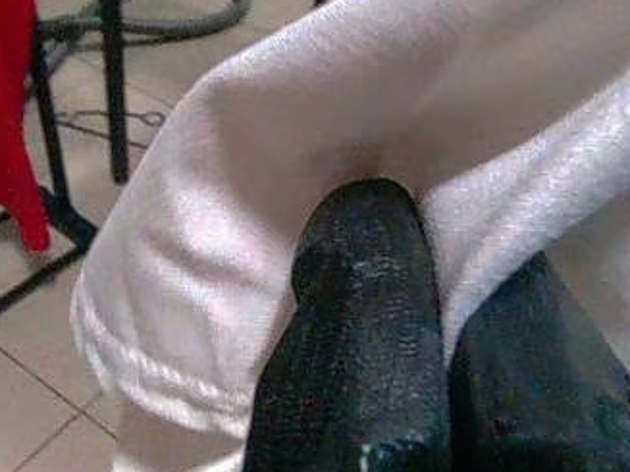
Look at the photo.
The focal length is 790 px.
### Between the surface at (532, 236) and the surface at (201, 220), how much farther out is the latter?
~3.6 centimeters

### Between the surface at (207, 174) and the surface at (8, 295), how much farther out is the latter?
~103.4 centimeters

### Figure out the depth difference between the surface at (47, 405) and the closer surface at (216, 166)
~90.2 centimeters

